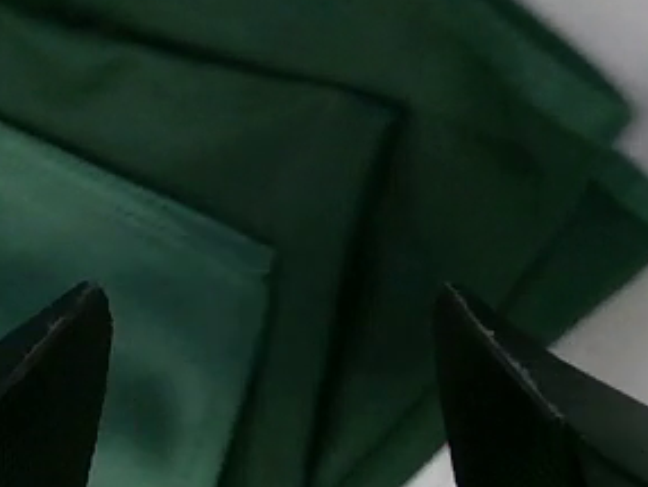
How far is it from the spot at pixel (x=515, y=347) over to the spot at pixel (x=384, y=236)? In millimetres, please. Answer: Roughly 82 mm.
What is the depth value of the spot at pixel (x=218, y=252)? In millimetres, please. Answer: Roughly 209 mm.
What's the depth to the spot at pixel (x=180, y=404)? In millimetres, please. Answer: Roughly 216 mm.
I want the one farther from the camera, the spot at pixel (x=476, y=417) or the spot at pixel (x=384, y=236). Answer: The spot at pixel (x=384, y=236).
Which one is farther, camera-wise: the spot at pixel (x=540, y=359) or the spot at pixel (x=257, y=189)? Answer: The spot at pixel (x=257, y=189).
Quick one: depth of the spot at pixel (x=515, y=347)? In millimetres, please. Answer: Roughly 117 mm.
